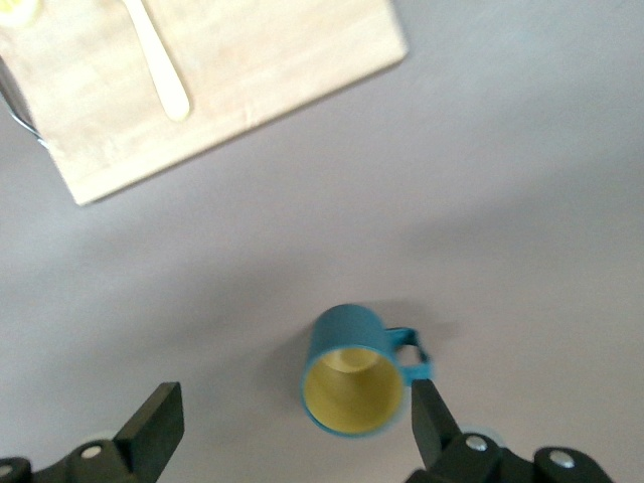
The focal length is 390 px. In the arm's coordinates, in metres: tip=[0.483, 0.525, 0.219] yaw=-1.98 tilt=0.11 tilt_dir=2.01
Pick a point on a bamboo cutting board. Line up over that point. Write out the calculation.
Bamboo cutting board: pixel (252, 59)
Where the gripper would land: (326, 261)
Gap right in the image ≈ -0.060 m
Gap up in the image ≈ 0.179 m
Image right, in the arm's axes = (cos(yaw), sin(yaw)) = (cos(-1.98), sin(-1.98)) = (-0.398, -0.917)
Image up, in the arm's axes = (-sin(yaw), cos(yaw)) = (0.917, -0.398)
Move = gap right × image right + gap up × image up = -0.060 × (-0.398, -0.917) + 0.179 × (0.917, -0.398) = (0.188, -0.016) m
New position = tip + move = (0.483, 0.525) + (0.188, -0.016) = (0.671, 0.509) m
Length of the move = √(0.188² + (-0.016)²) = 0.189 m
Lined up to begin with (within 0.02 m)? 0.189 ≥ 0.02, so no
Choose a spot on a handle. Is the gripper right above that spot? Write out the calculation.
Handle: pixel (404, 336)
Where the gripper would land: (326, 261)
Gap right in the image ≈ 0.073 m
Gap up in the image ≈ -0.071 m
Image right, in the arm's axes = (cos(yaw), sin(yaw)) = (cos(-1.98), sin(-1.98)) = (-0.398, -0.917)
Image up, in the arm's axes = (-sin(yaw), cos(yaw)) = (0.917, -0.398)
Move = gap right × image right + gap up × image up = 0.073 × (-0.398, -0.917) + (-0.071) × (0.917, -0.398) = (-0.094, -0.039) m
New position = tip + move = (0.483, 0.525) + (-0.094, -0.039) = (0.389, 0.486) m
Length of the move = √((-0.094)² + (-0.039)²) = 0.102 m
Lined up (within 0.02 m)? 0.102 ≥ 0.02, so no
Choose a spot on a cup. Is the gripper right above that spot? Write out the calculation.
Cup: pixel (354, 384)
Where the gripper would land: (326, 261)
Gap right in the image ≈ 0.026 m
Gap up in the image ≈ -0.111 m
Image right, in the arm's axes = (cos(yaw), sin(yaw)) = (cos(-1.98), sin(-1.98)) = (-0.398, -0.917)
Image up, in the arm's axes = (-sin(yaw), cos(yaw)) = (0.917, -0.398)
Move = gap right × image right + gap up × image up = 0.026 × (-0.398, -0.917) + (-0.111) × (0.917, -0.398) = (-0.112, 0.020) m
New position = tip + move = (0.483, 0.525) + (-0.112, 0.020) = (0.371, 0.545) m
Length of the move = √((-0.112)² + 0.020²) = 0.114 m
Lined up (within 0.02 m)? 0.114 ≥ 0.02, so no
